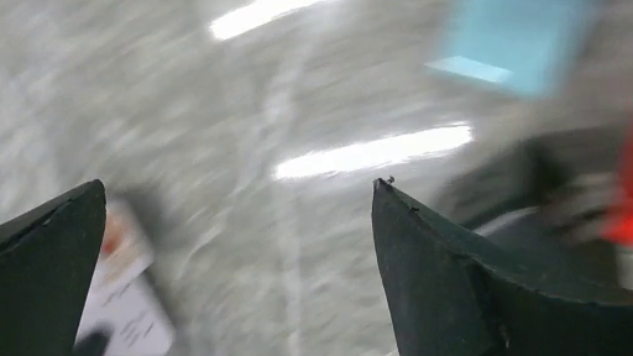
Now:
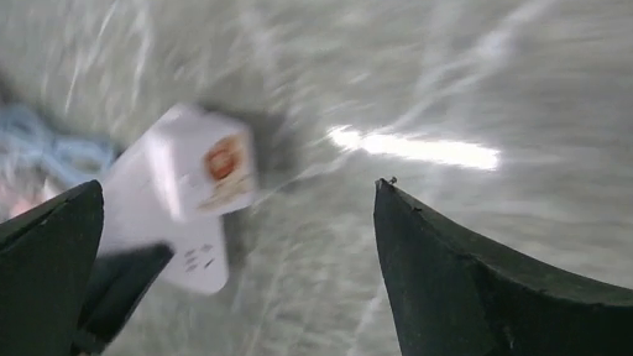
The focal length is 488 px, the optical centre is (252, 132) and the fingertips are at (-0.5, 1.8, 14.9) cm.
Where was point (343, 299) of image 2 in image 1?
[272, 341]
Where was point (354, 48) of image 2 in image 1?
[194, 130]
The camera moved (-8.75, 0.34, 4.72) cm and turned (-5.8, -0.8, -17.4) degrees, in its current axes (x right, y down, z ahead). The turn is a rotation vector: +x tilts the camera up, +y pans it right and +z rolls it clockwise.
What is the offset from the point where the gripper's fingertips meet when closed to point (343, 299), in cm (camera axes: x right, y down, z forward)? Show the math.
Match in image 1: (272, 341)
Lens distortion: small
Without the rotation = (272, 341) rotated by (5.8, 0.8, 17.4) degrees = (224, 283)
Shift in x = 224 - 343 = -119 px
Pixels from centre = 224 - 252 = -28 px
Depth = (focal length * move right - pixels from centre * move ahead) / shift = (488 * (-8.75) - (-28) * 4.72) / (-119) = (-4270 - (-132.16)) / (-119) = -4137.84 / (-119) = 34.8 cm
Right of the camera = (x - centre x) * depth / focal length = (343 - 252) * 34.8 / 488 = 6.5 cm
Down from the camera = (y - centre y) * depth / focal length = (299 - 132) * 34.8 / 488 = 11.9 cm
From the fingertips = (right, down, depth) - fingertips = (6.5, 11.9, 34.8) - (-0.5, 1.8, 14.9) = (7.0, 10.1, 19.9) cm
Between the fingers? no
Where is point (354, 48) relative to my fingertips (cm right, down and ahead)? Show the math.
Match in image 1: (194, 130)
Lens distortion: small
Without the rotation = (194, 130) rotated by (5.8, 0.8, 17.4) degrees = (211, 65)
Shift in x = 211 - 354 = -143 px
Pixels from centre = 211 - 252 = -41 px
Depth = (focal length * move right - pixels from centre * move ahead) / shift = (488 * (-8.75) - (-41) * 4.72) / (-143) = (-4270 - (-193.52)) / (-143) = -4076.48 / (-143) = 28.5 cm
Right of the camera = (x - centre x) * depth / focal length = (354 - 252) * 28.5 / 488 = 6.0 cm
Down from the camera = (y - centre y) * depth / focal length = (48 - 132) * 28.5 / 488 = -4.9 cm
From the fingertips = (right, down, depth) - fingertips = (6.0, -4.9, 28.5) - (-0.5, 1.8, 14.9) = (6.5, -6.7, 13.6) cm
Between the fingers? no
